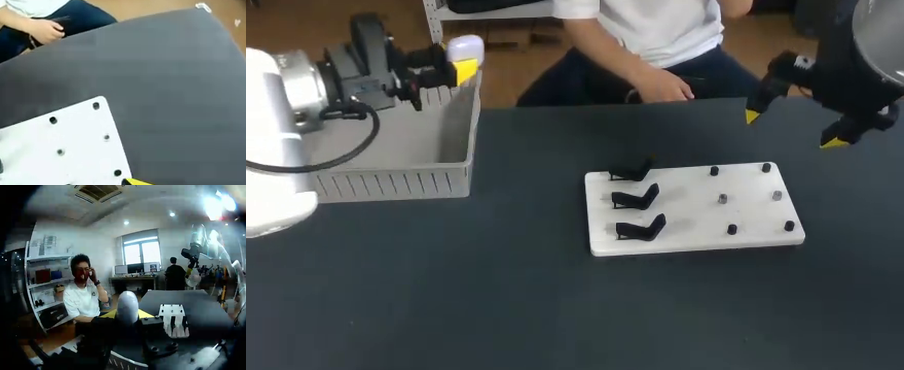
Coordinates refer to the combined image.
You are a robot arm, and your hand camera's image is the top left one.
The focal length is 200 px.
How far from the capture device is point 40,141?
12.22 inches

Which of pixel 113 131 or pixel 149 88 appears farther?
pixel 149 88

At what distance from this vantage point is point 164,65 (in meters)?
0.401

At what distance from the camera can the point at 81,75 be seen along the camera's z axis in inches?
15.20

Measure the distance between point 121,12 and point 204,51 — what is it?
135.9 cm

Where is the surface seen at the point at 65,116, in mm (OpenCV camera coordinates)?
(-102, 42, 336)

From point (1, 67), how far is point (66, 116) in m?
0.224

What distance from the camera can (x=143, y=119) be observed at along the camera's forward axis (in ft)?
1.127

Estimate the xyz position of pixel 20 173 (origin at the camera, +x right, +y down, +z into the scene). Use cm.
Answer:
(-17.0, 14.0, 28.0)

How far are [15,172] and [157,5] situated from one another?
1.778 m

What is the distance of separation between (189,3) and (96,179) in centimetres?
191.1

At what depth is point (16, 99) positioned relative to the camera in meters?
0.359

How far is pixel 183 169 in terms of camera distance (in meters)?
0.303

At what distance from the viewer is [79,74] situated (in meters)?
0.388

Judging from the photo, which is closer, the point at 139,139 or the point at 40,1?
the point at 139,139

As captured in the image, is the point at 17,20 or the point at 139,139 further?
the point at 17,20

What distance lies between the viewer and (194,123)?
343 millimetres
